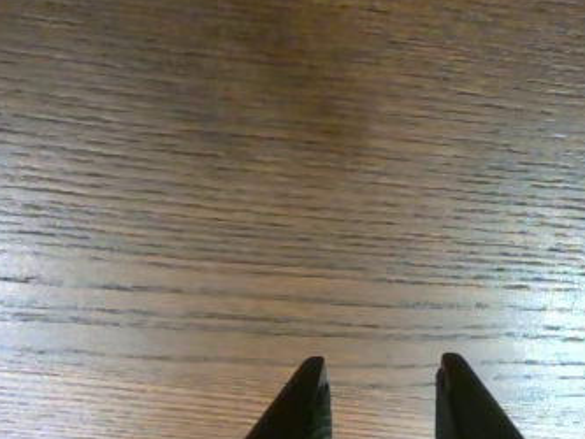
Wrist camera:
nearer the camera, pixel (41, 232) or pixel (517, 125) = pixel (517, 125)
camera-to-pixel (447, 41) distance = 0.095 metres
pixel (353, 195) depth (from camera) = 0.114 metres
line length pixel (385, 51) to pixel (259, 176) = 0.035 metres
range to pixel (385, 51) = 0.097 metres
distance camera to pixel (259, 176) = 0.114 metres
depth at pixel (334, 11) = 0.095 metres
